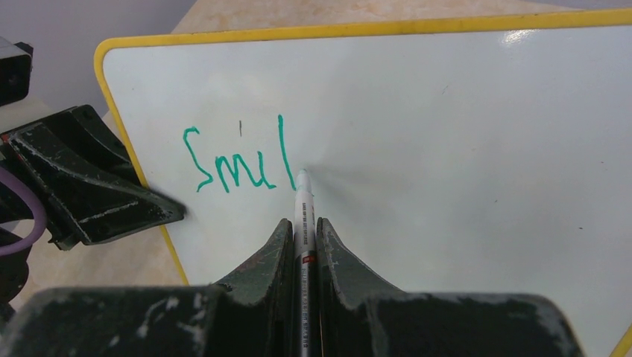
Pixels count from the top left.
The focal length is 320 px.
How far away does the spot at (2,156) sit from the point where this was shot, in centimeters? About 21.7 cm.
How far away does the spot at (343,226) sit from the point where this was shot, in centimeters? About 22.4 cm.
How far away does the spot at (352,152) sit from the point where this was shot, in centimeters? About 19.3 cm.
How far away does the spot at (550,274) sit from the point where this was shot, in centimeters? About 19.7 cm.
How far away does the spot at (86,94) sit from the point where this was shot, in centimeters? About 56.8 cm.
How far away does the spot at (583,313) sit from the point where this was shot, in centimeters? About 20.6 cm.
